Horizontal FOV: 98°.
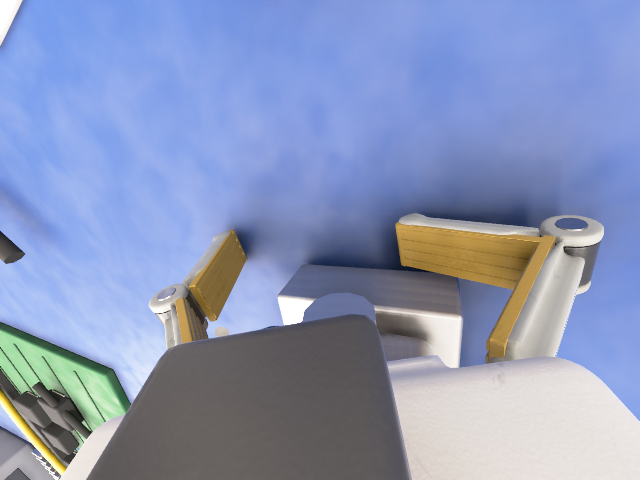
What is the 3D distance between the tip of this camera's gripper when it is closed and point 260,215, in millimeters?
45

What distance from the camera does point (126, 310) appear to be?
286 mm

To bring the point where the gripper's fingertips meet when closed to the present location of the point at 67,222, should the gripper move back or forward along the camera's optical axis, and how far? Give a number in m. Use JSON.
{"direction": "forward", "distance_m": 0.081}

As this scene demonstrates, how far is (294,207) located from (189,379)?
133 millimetres

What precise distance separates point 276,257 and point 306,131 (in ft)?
0.268

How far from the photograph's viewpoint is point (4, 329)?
0.428m

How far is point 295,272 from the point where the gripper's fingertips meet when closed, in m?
0.039

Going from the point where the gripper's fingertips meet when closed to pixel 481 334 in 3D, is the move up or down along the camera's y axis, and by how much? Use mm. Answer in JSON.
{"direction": "down", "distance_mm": 60}

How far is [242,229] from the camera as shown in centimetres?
18.3

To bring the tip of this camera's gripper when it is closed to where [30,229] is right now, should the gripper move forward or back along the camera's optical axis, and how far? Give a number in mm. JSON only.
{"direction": "forward", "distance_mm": 110}

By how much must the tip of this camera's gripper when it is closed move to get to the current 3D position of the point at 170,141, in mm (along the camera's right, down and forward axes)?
(-100, -54, 0)

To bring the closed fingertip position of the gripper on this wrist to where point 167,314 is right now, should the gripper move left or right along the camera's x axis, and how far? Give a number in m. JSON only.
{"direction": "left", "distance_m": 0.076}

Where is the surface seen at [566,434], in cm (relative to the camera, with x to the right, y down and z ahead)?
(3.2, 2.6, 3.7)

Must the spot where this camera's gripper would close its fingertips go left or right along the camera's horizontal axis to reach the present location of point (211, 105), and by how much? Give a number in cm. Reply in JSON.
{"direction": "left", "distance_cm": 6.7}

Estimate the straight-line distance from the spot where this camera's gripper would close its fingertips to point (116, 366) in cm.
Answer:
36.9

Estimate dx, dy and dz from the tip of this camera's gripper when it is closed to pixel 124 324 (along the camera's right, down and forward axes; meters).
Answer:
(-0.218, 0.098, 0.128)

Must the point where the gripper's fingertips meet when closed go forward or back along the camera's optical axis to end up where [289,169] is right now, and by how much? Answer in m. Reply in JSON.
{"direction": "back", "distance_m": 0.020}

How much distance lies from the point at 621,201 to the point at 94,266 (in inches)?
14.74

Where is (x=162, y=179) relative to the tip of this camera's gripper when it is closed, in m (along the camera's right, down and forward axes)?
(-0.114, -0.034, 0.017)

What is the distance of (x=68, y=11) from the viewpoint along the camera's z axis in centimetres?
15.8
